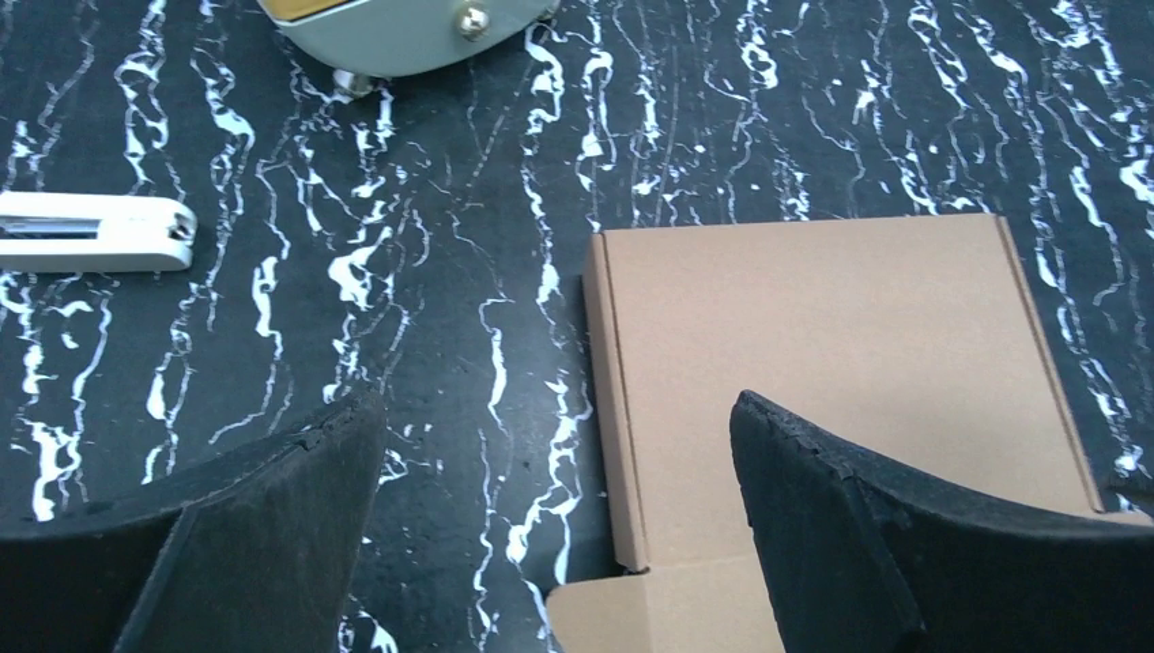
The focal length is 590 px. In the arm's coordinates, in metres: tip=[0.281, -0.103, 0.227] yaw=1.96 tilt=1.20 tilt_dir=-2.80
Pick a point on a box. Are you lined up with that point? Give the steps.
Box: pixel (863, 319)
Spot straight below the gripper: (520, 474)
Gap right in the picture ≈ 0.190 m
Gap up in the picture ≈ 0.082 m
Picture right, in the arm's axes = (cos(yaw), sin(yaw)) = (cos(1.96), sin(1.96)) = (-0.379, 0.925)
Picture up, in the arm's axes = (-sin(yaw), cos(yaw)) = (-0.925, -0.379)
Move = gap right * picture right + gap up * picture up = 0.190 * (-0.379, 0.925) + 0.082 * (-0.925, -0.379) = (-0.148, 0.145) m
Target = tip + move = (0.281, -0.103) + (-0.148, 0.145) = (0.133, 0.042) m
Length of the move = sqrt((-0.148)^2 + 0.145^2) = 0.207 m
Lined up (within 0.02 m)? 0.207 >= 0.02, so no
